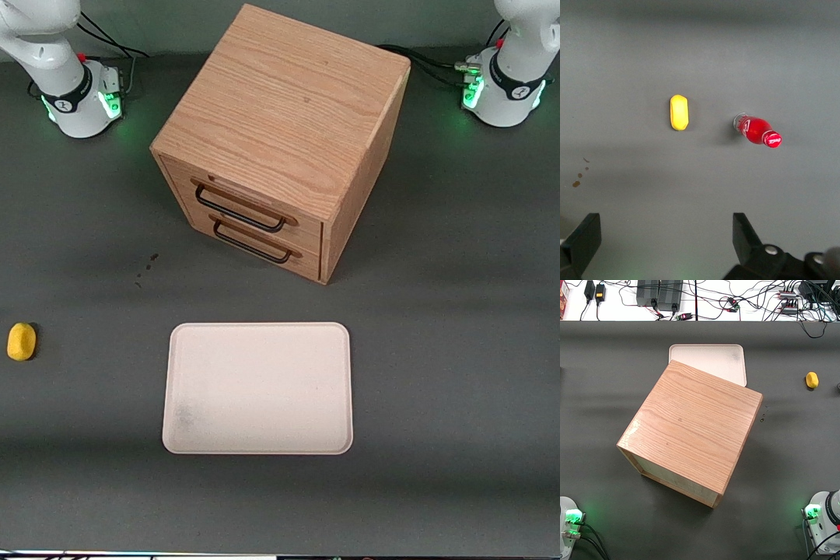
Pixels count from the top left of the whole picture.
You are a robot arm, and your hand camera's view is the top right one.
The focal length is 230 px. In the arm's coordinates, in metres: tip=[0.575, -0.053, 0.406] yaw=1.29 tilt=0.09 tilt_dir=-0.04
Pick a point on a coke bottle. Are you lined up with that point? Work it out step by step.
Coke bottle: pixel (755, 130)
Going straight down, the gripper lands at: (671, 126)
Gap right in the picture ~ 0.162 m
Gap up in the picture ~ 0.008 m
Picture right, in the arm's axes = (cos(yaw), sin(yaw)) = (cos(1.29), sin(1.29)) = (0.277, 0.961)
Picture up, in the arm's axes = (-sin(yaw), cos(yaw)) = (-0.961, 0.277)
Move = gap right * picture right + gap up * picture up = 0.162 * (0.277, 0.961) + 0.008 * (-0.961, 0.277) = (0.037, 0.158) m
Goal = tip + move = (0.575, -0.053) + (0.037, 0.158) = (0.612, 0.105) m
Distance to move = sqrt(0.037**2 + 0.158**2) = 0.162 m
Lined up (within 0.02 m)? 0.162 >= 0.02, so no
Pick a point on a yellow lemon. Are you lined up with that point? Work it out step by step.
Yellow lemon: pixel (680, 112)
Going straight down, the gripper lands at: (671, 126)
Gap right in the picture ~ 0.022 m
Gap up in the picture ~ 0.039 m
Picture right, in the arm's axes = (cos(yaw), sin(yaw)) = (cos(1.29), sin(1.29)) = (0.277, 0.961)
Picture up, in the arm's axes = (-sin(yaw), cos(yaw)) = (-0.961, 0.277)
Move = gap right * picture right + gap up * picture up = 0.022 * (0.277, 0.961) + 0.039 * (-0.961, 0.277) = (-0.031, 0.032) m
Goal = tip + move = (0.575, -0.053) + (-0.031, 0.032) = (0.544, -0.021) m
Distance to move = sqrt((-0.031)**2 + 0.032**2) = 0.045 m
Lined up (within 0.02 m)? 0.045 >= 0.02, so no
